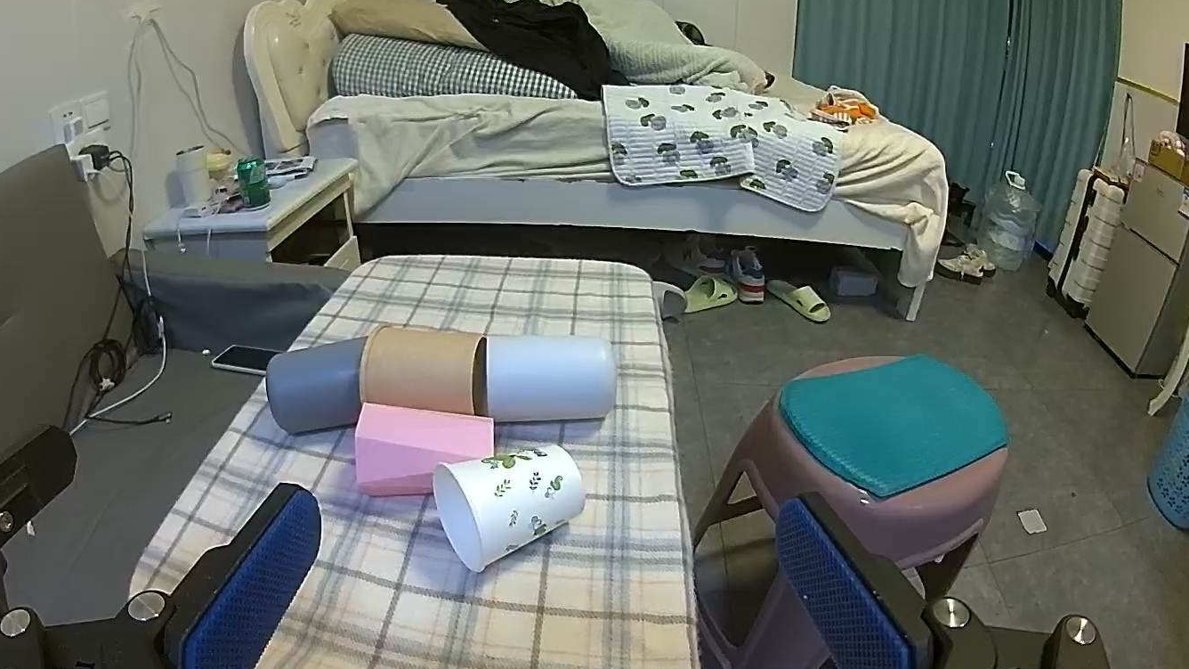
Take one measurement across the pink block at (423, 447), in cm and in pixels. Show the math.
Real size ≈ 6.1 cm
Edge pixels: (417, 495), (428, 410)
Size in the image = √((428 − 417)² + (495 − 410)²) = 86 px
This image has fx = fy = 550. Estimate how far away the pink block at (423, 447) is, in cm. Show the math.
Distance = focal length × real size / size in the image = 550 × 6.1 / 86 = 39.0 cm
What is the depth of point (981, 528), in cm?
46.4
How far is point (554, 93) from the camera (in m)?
1.483
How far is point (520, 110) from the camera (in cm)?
143.1
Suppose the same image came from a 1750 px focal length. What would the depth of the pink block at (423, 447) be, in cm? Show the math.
Distance = focal length × real size / size in the image = 1750 × 6.1 / 86 = 124.1 cm
